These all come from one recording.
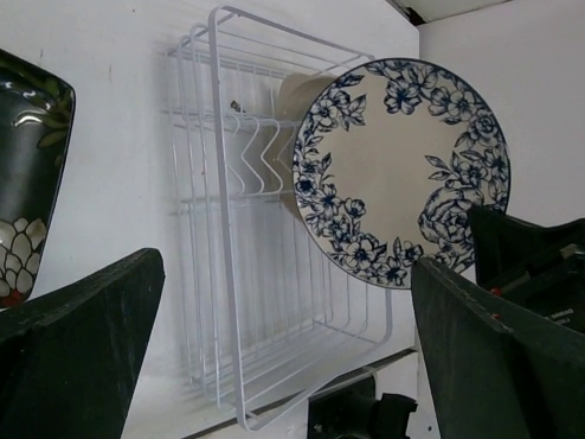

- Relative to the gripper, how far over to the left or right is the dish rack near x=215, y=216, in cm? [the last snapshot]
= left by 10.1
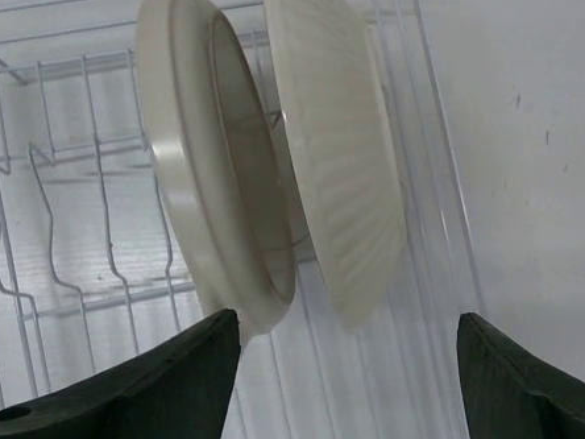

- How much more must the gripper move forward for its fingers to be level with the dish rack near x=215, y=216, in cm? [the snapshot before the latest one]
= 26.2
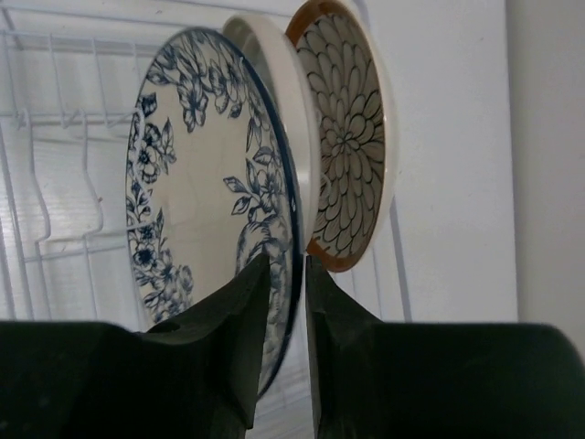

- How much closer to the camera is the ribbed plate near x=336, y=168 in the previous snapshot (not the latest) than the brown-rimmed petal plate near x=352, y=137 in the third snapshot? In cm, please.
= 8.6
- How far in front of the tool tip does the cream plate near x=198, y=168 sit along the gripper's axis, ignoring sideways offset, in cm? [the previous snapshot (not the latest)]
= 7.3
